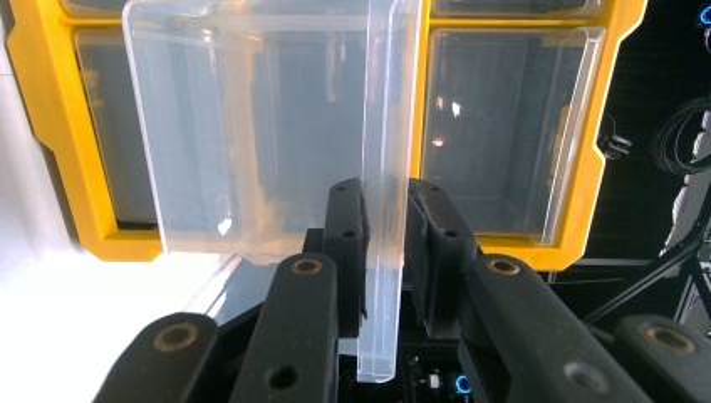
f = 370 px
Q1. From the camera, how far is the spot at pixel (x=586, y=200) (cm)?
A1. 20.7 cm.

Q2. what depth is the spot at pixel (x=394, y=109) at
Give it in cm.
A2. 8.9 cm.

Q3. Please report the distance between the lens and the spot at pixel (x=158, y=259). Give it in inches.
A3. 12.7 in.

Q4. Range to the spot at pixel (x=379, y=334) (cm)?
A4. 10.7 cm.

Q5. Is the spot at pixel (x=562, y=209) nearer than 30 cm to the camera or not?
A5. Yep.

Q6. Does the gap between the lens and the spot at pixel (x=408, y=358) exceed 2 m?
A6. Nope.

